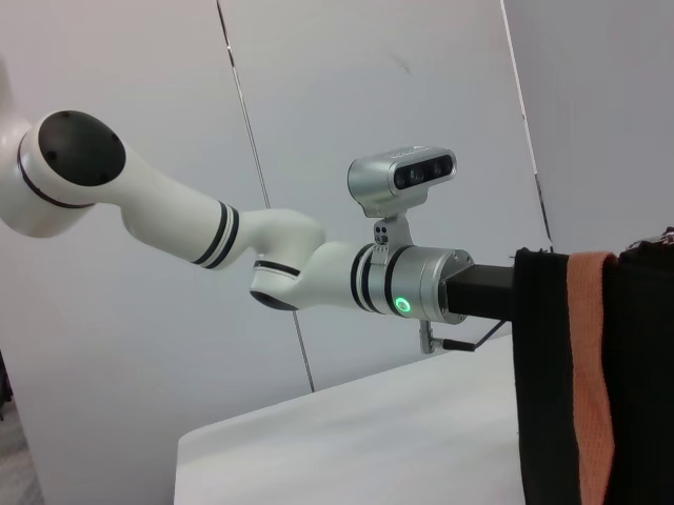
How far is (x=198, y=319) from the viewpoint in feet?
3.042

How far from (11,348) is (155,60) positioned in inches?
17.48

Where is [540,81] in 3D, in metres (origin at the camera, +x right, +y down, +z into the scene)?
(0.295, -0.259, 0.964)

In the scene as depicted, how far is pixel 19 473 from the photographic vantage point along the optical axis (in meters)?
2.899

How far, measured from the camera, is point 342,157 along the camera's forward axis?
958mm

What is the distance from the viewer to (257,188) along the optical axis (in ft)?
3.070

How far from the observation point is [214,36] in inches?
36.01

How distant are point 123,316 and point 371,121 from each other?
0.459 meters

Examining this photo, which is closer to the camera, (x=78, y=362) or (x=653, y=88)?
(x=653, y=88)

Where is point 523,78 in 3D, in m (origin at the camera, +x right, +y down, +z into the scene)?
(0.280, -0.274, 1.001)

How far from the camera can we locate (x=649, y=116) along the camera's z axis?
0.780m

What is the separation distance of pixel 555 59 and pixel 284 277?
561 millimetres

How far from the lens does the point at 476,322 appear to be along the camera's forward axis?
39.51 inches

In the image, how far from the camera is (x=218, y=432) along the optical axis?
2.753 feet

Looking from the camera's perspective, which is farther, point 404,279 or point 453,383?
point 453,383

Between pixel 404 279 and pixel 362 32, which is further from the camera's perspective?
pixel 362 32

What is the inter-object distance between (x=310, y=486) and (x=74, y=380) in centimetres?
44.7

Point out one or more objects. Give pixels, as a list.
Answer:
- bag (642, 400)
